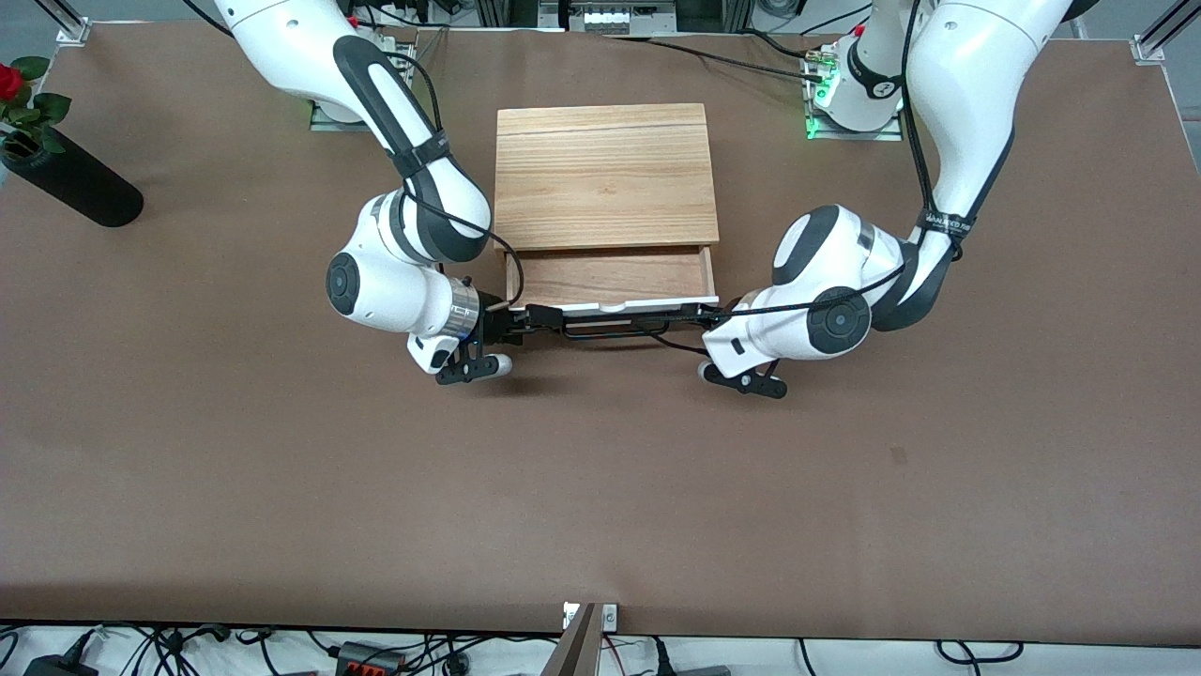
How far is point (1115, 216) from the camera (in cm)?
120.1
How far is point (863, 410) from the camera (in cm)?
107.5
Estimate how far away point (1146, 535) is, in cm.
100.4
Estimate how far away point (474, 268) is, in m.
1.164
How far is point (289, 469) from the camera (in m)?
1.043
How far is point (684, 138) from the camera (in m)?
1.002
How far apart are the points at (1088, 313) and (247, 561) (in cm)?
154.2
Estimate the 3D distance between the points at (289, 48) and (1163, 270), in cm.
149.6
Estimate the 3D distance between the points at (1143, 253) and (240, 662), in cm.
174.3
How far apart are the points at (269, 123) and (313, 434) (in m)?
0.677
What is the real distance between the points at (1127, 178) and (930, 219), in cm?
89.8
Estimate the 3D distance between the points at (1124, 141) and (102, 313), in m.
2.039
